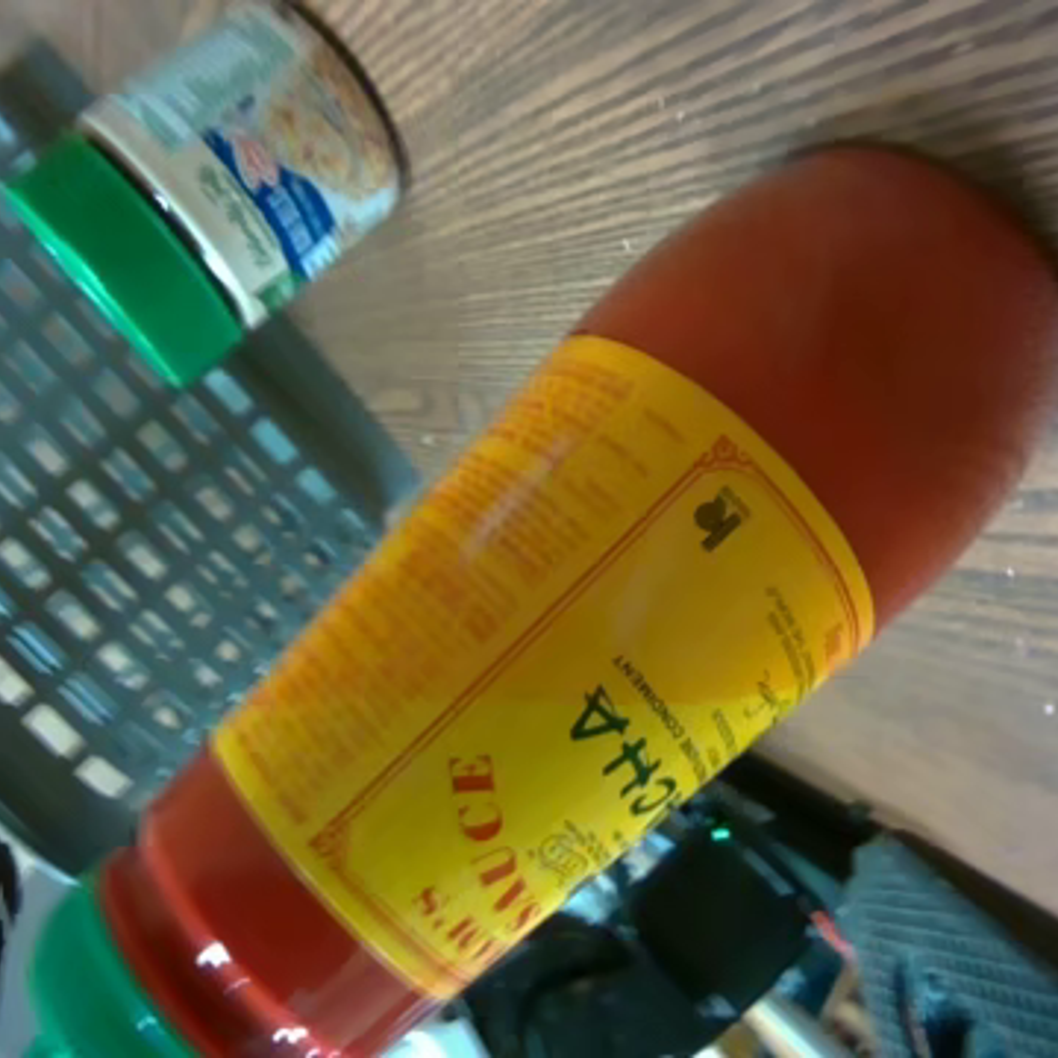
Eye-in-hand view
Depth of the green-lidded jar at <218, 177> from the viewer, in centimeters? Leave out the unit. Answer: 22.6
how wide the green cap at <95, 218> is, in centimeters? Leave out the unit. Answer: 2.5
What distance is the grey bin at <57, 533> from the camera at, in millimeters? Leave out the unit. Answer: 487
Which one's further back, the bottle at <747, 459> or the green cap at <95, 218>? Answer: green cap
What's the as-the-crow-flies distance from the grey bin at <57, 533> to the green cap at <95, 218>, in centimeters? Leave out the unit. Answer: 30.2
